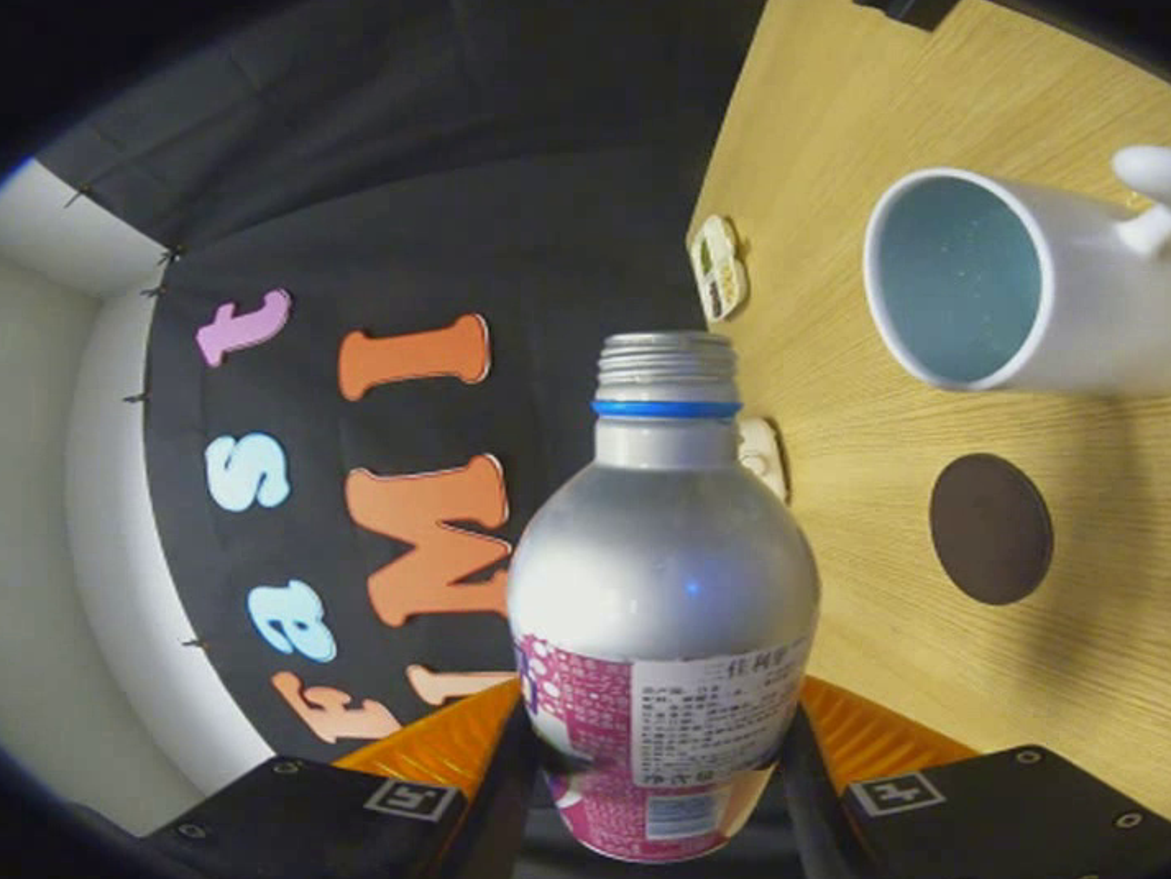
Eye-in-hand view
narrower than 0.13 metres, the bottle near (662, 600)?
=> Yep
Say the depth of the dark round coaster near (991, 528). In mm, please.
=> 198 millimetres or so.
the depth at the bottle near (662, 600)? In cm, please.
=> Looks like 8.3 centimetres.
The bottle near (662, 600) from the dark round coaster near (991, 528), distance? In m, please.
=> roughly 0.188 metres
